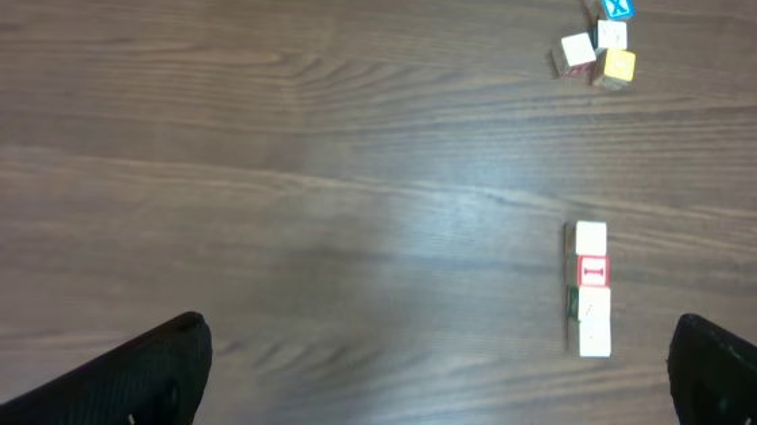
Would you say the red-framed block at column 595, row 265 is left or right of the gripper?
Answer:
right
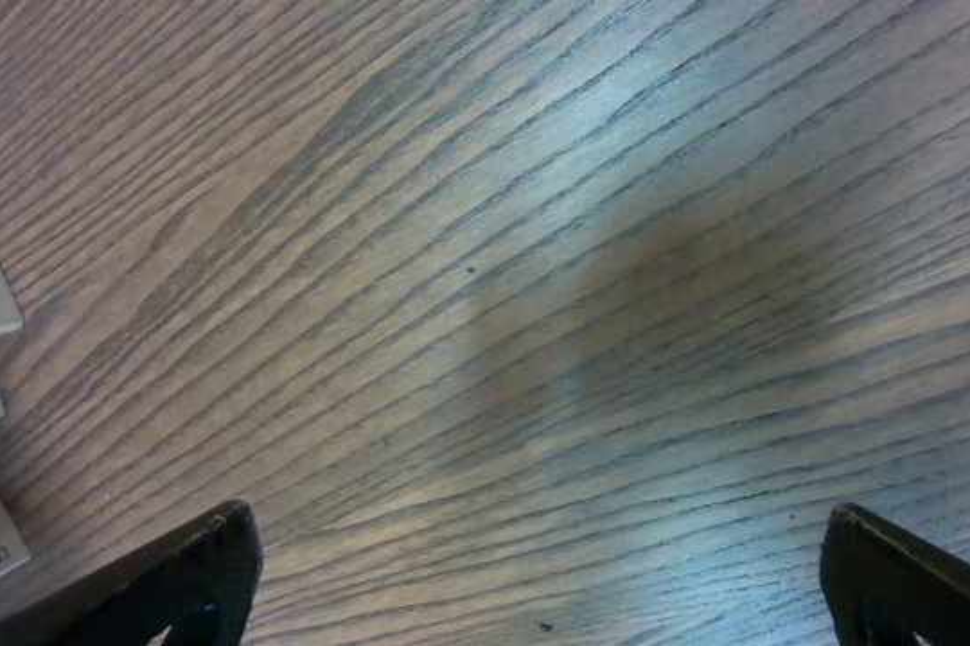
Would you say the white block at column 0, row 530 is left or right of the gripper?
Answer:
left
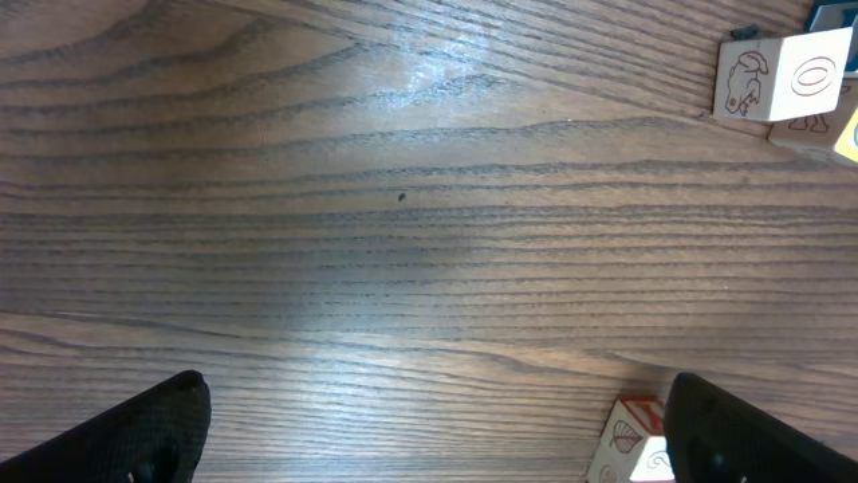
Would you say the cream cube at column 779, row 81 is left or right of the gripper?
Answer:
right
